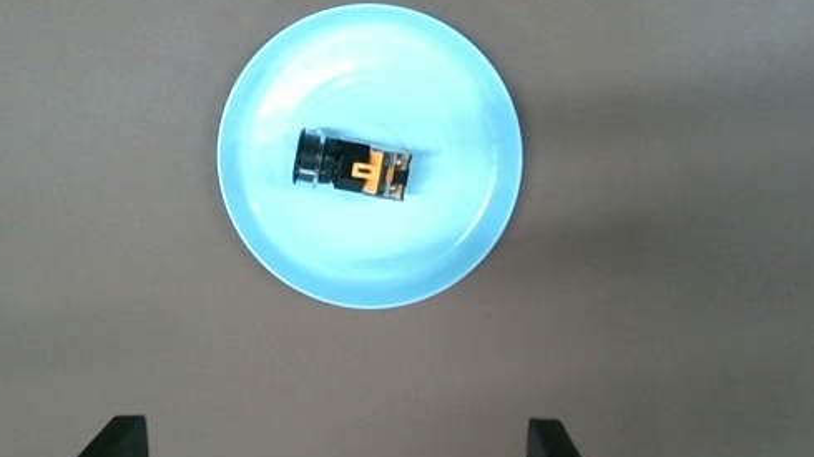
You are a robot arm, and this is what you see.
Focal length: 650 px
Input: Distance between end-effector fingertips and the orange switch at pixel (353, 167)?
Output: That's about 8.9 inches.
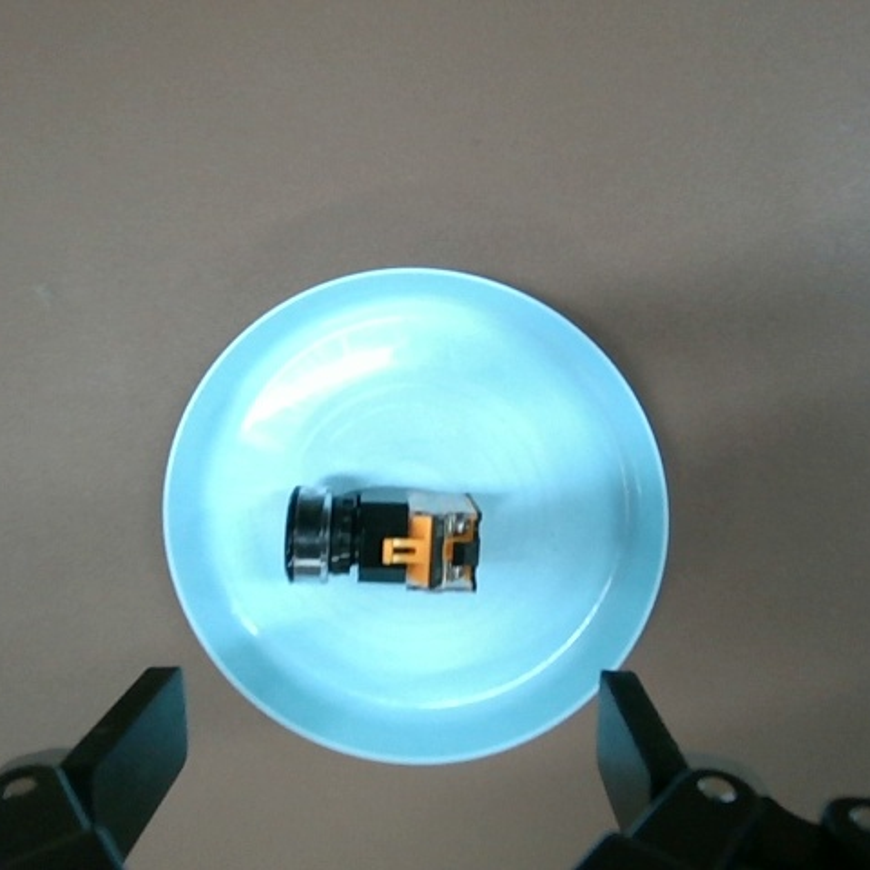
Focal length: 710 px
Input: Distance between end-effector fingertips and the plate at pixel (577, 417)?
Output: That's about 5.2 inches.
